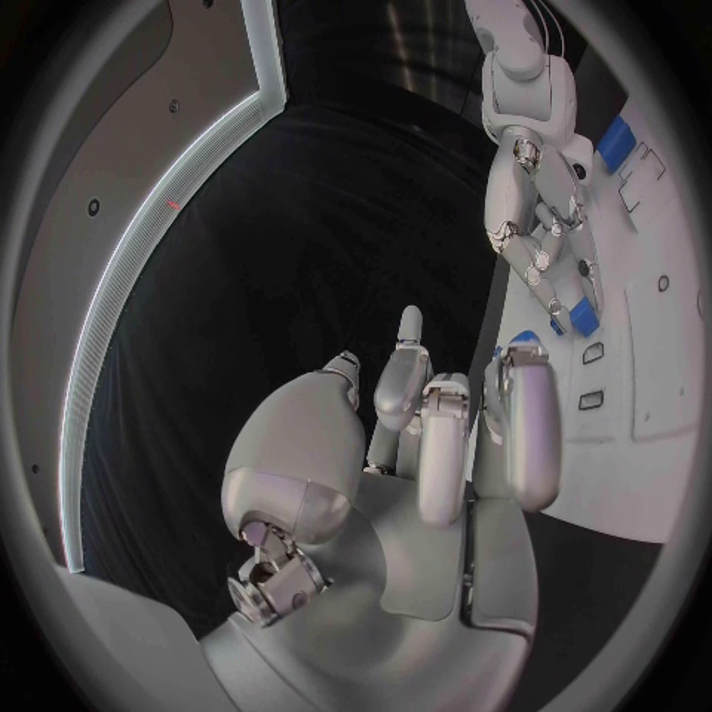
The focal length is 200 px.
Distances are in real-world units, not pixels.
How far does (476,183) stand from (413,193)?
0.365 metres

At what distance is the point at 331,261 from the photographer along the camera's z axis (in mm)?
733

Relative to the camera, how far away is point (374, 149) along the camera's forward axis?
2.806 feet

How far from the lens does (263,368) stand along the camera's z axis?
648mm

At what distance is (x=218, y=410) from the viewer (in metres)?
0.605

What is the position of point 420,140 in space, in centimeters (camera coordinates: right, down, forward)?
(36.3, -102.3, 90.1)

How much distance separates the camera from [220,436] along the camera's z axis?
589 millimetres

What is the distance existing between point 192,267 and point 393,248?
90.3 centimetres

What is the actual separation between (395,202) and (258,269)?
629 millimetres

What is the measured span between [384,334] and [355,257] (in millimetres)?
269

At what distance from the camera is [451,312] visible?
0.731 metres

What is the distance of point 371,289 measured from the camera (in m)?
0.723

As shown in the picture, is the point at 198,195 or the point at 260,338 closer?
the point at 260,338

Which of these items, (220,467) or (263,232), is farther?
(263,232)

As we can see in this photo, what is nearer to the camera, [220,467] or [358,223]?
[220,467]

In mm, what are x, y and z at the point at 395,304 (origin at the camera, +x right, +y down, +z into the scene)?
(131, -149, 719)

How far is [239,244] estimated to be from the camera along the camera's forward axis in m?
0.732

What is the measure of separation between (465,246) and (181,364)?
1.259 m

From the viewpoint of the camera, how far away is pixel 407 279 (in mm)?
740

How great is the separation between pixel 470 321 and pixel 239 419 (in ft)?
2.989

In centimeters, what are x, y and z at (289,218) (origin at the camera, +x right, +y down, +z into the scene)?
(-29.7, -47.2, 76.3)
